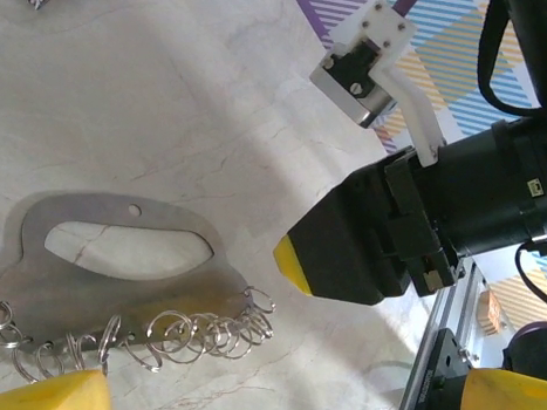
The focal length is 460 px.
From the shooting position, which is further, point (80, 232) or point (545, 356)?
point (545, 356)

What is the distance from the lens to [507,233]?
203mm

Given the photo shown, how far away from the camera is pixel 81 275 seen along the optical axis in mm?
222

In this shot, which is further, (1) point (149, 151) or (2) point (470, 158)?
(1) point (149, 151)

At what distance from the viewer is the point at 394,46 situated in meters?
0.205

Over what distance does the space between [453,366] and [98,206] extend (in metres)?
0.383

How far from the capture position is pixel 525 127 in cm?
19.8

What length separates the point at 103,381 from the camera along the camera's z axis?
9.3cm

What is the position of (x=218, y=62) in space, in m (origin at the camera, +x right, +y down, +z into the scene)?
(-0.046, -0.119, 0.392)

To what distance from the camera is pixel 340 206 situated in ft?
0.717

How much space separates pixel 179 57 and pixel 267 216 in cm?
13.7

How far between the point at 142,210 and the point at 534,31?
0.208m

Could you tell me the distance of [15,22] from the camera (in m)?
0.258

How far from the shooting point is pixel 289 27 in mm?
534

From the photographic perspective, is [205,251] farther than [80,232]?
Yes

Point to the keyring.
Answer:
(89, 291)

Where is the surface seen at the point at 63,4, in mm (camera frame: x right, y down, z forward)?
(-130, -125, 290)

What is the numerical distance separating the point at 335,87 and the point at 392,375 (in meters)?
0.270
